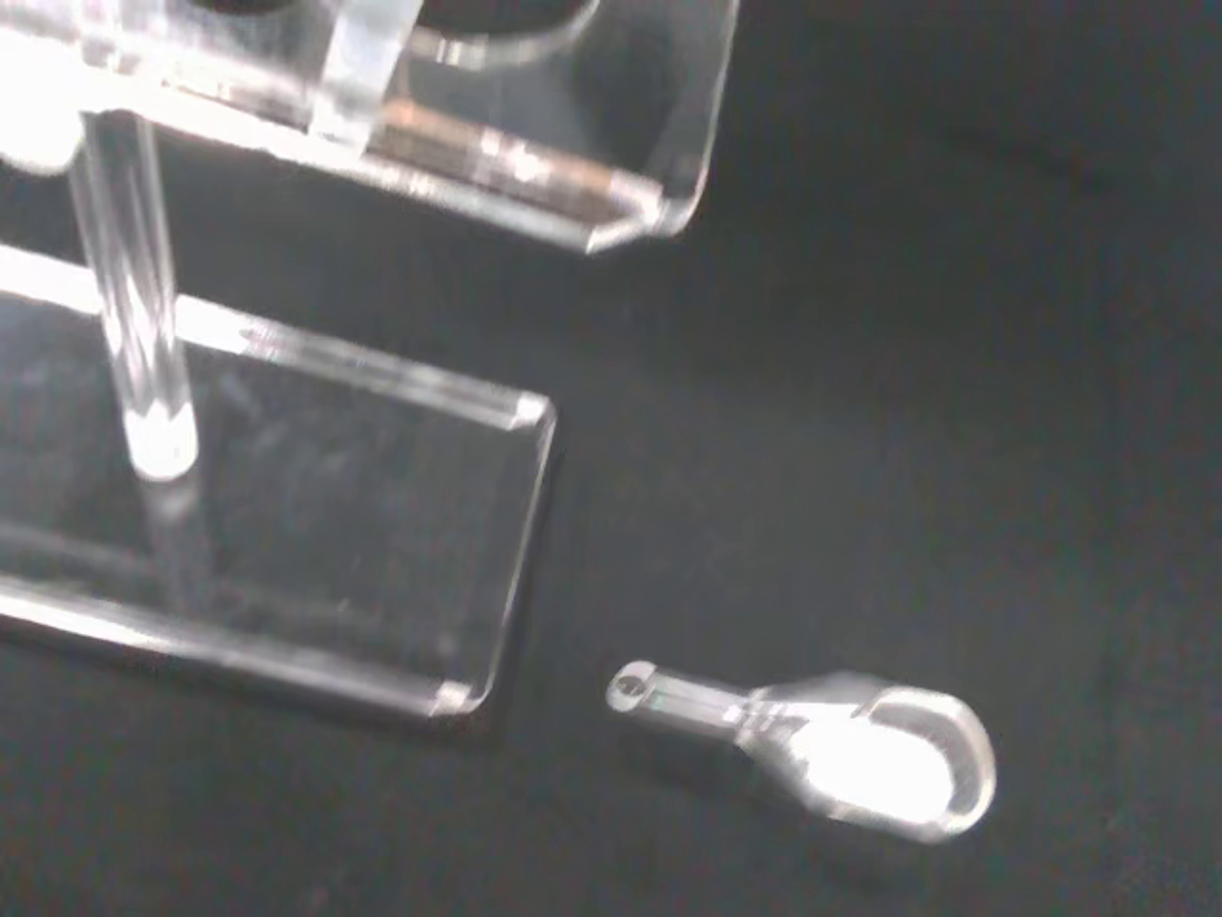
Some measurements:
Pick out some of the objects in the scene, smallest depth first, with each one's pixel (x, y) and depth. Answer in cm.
1. clear glass tube: [115, 176]; 21.7 cm
2. clear acrylic rack: [218, 488]; 31.8 cm

